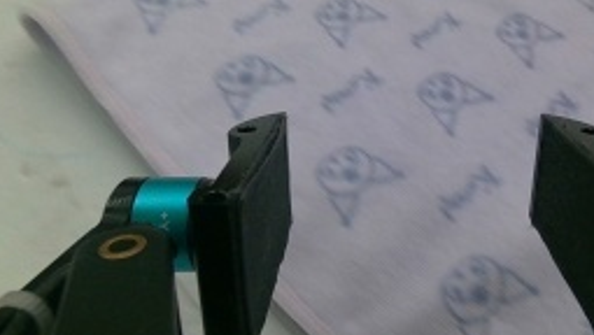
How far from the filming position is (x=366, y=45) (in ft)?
0.704

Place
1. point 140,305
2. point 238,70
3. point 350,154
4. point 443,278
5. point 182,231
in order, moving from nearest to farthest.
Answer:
point 140,305, point 182,231, point 443,278, point 350,154, point 238,70

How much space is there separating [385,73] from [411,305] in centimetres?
9.5

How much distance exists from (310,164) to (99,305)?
5.14 inches

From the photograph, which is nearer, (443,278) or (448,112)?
(443,278)

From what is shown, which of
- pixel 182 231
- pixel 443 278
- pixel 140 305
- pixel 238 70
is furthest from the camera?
pixel 238 70

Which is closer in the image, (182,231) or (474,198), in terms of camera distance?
(182,231)

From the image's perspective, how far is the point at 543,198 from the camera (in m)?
0.106

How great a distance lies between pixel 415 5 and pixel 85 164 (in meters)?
0.153

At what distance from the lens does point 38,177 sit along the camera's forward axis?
19.3 centimetres

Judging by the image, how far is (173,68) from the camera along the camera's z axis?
0.703 ft

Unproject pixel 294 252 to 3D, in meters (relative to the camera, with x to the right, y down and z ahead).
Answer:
(0.000, 0.028, 0.171)

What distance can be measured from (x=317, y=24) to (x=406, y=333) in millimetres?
136

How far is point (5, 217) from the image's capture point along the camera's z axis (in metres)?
0.186

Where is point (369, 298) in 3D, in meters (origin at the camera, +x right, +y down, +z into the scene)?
(0.023, 0.042, 0.162)

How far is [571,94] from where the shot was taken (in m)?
0.193

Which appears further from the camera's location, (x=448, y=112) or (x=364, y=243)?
(x=448, y=112)

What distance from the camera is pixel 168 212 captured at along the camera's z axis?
0.271 ft

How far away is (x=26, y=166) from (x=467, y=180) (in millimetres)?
159

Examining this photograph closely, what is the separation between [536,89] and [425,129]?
0.052 metres

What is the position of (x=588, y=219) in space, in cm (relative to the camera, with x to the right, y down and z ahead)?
(5.0, 0.9, 8.2)

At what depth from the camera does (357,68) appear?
209 millimetres

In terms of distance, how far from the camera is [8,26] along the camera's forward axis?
23.3cm
